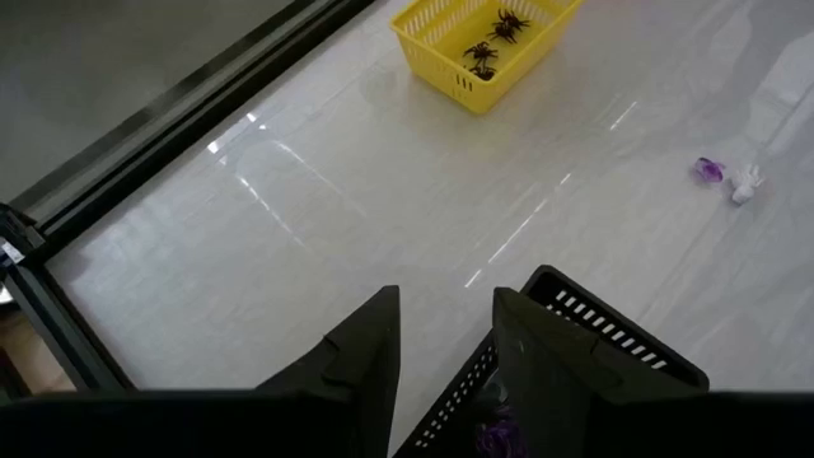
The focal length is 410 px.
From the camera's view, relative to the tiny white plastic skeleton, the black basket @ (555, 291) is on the left.
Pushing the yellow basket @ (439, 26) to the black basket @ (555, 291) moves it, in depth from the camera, closer
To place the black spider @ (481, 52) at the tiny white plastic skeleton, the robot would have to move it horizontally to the right in the image.
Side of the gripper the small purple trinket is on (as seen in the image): right
